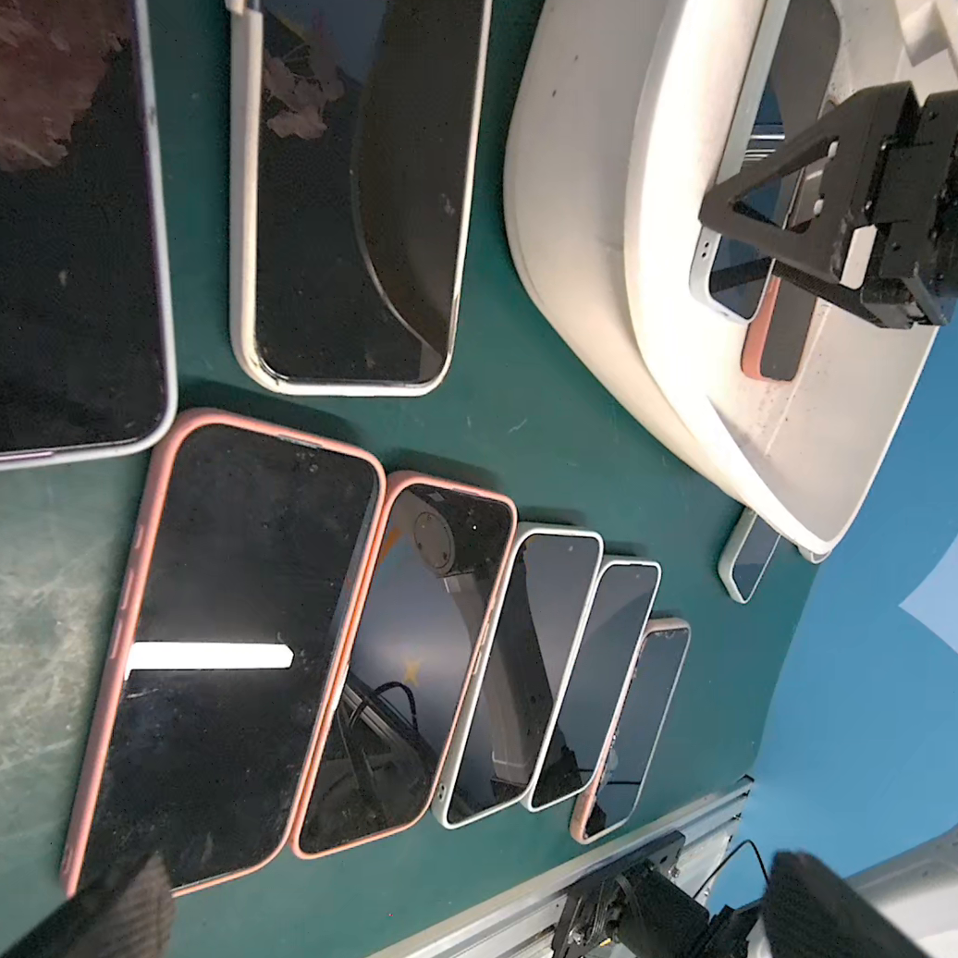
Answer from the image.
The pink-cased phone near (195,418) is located 12cm from the end effector's fingertips.
